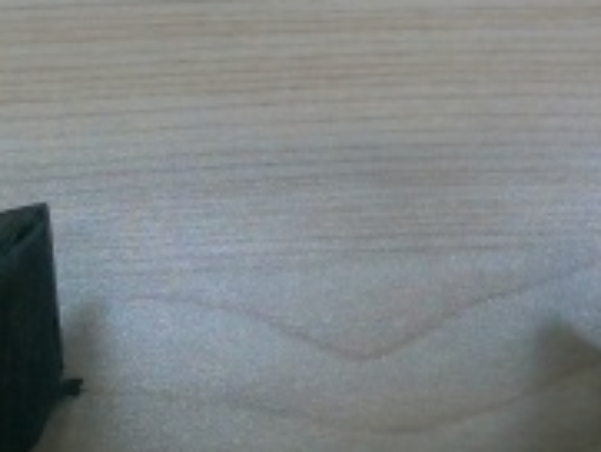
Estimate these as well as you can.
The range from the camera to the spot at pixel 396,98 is 4.8 in.
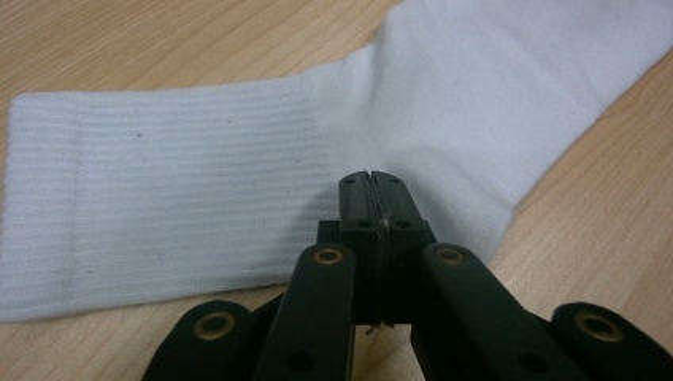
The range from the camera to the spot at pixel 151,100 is 4.8 in.
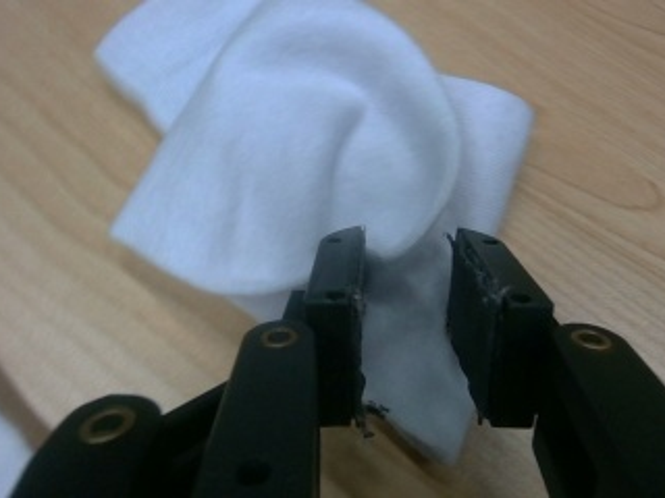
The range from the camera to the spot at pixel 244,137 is 4.1 in.
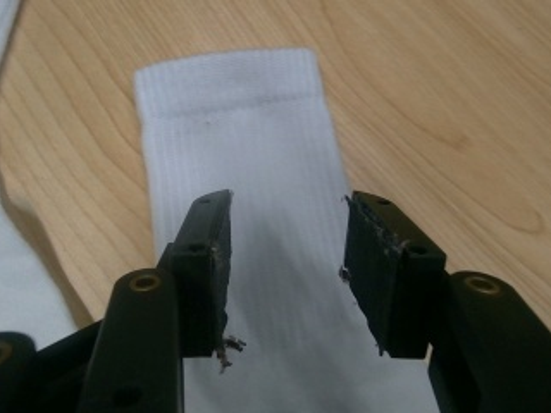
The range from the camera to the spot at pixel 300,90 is 5.9 in.
